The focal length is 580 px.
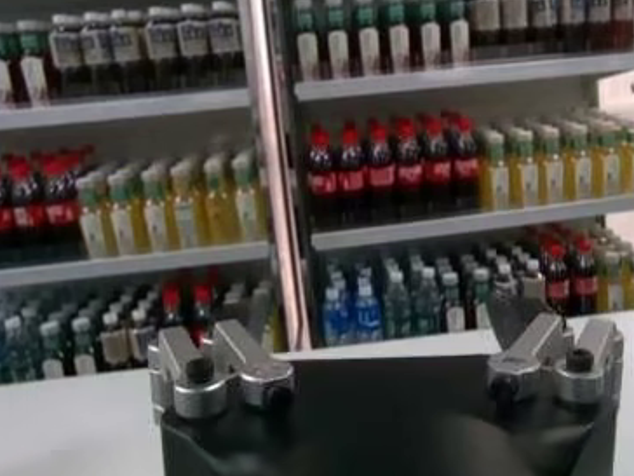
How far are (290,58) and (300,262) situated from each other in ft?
1.540

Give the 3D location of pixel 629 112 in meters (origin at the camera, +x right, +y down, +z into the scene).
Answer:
(0.971, -0.389, 1.672)

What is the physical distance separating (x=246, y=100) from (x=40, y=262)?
1.986 feet

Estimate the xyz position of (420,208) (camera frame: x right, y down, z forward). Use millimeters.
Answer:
(258, -73, 1406)

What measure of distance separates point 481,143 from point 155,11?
826 millimetres

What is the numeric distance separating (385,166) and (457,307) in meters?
0.391

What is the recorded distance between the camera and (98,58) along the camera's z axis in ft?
4.508

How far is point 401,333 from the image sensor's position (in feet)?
4.698

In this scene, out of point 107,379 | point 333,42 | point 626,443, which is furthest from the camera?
point 333,42

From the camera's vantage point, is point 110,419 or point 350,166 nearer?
point 110,419

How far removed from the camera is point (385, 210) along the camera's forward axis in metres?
1.409

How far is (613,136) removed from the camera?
1343mm

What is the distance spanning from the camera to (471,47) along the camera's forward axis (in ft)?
4.481

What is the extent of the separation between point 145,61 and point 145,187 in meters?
0.290

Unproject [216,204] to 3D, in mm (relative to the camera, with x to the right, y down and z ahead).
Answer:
(-232, -80, 1410)

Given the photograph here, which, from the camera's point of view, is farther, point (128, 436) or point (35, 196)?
point (35, 196)

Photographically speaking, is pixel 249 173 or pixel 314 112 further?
pixel 314 112

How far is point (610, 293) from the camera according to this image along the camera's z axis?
1389 mm

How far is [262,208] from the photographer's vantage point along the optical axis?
140.5cm

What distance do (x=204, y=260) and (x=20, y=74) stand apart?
23.19 inches

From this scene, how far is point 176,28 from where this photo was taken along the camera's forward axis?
135.6cm

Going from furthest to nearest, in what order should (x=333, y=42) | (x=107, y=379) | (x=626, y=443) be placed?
(x=333, y=42) → (x=107, y=379) → (x=626, y=443)

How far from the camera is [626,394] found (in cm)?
43.7
